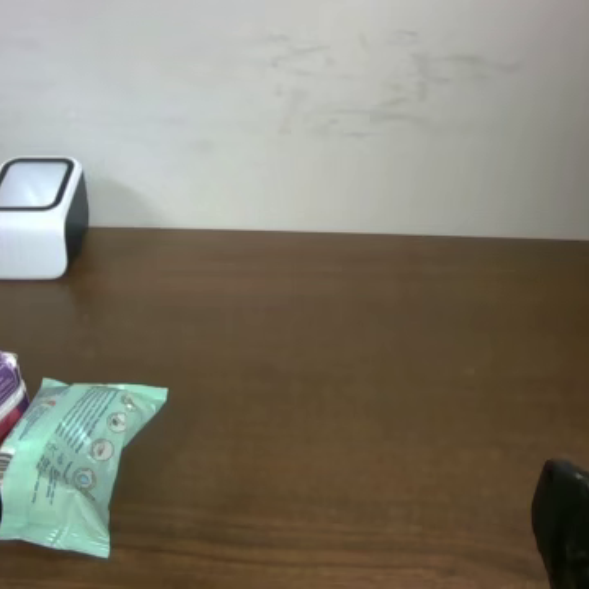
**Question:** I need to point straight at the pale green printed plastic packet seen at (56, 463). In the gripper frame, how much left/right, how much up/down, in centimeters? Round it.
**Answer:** The gripper should go 10 centimeters to the left and 11 centimeters down.

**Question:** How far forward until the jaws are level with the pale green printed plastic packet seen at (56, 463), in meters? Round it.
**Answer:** That'd be 0.13 meters.

